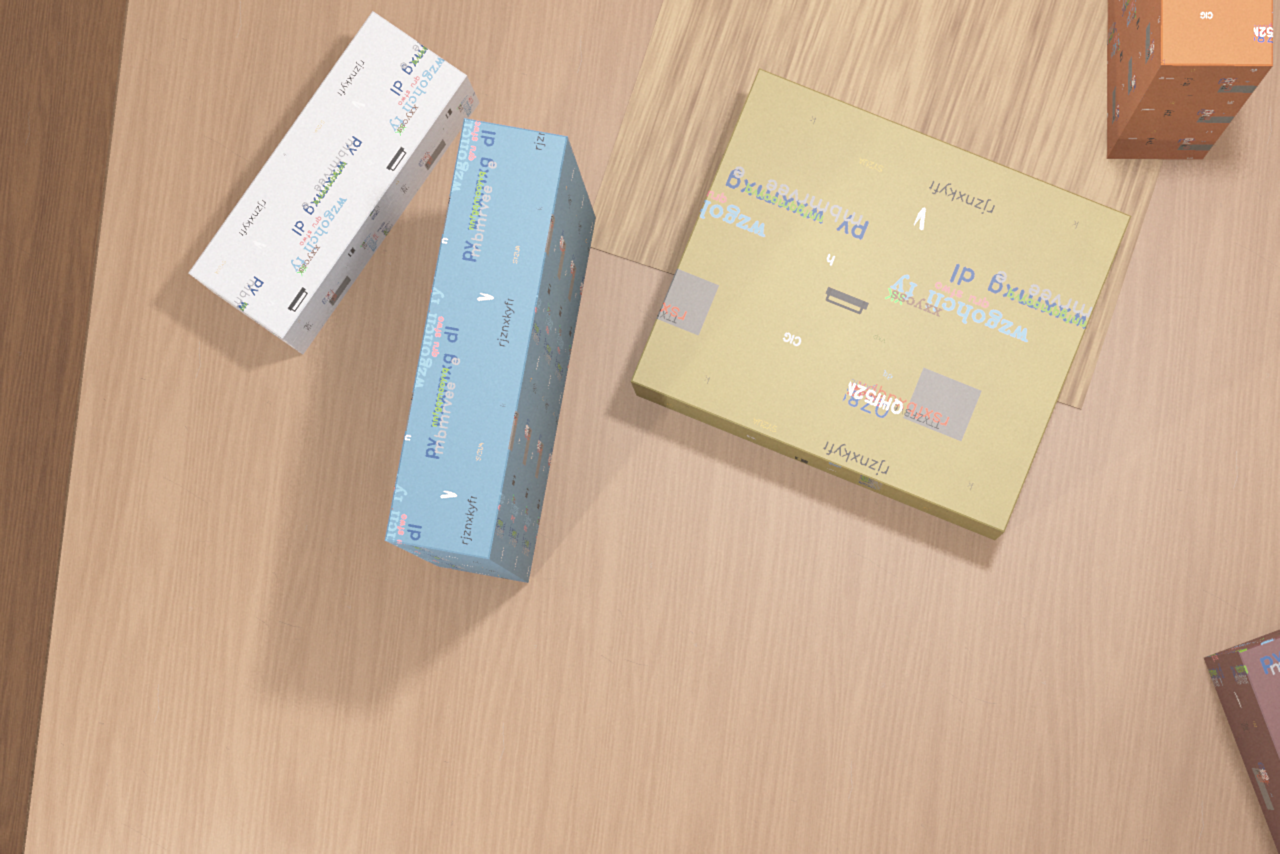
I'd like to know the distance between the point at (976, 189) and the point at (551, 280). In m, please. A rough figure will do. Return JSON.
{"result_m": 0.3}

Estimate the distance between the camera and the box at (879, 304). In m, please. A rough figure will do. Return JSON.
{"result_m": 2.0}

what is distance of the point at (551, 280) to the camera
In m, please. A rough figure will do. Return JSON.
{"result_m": 1.9}

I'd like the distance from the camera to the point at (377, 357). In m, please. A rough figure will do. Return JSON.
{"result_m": 2.1}

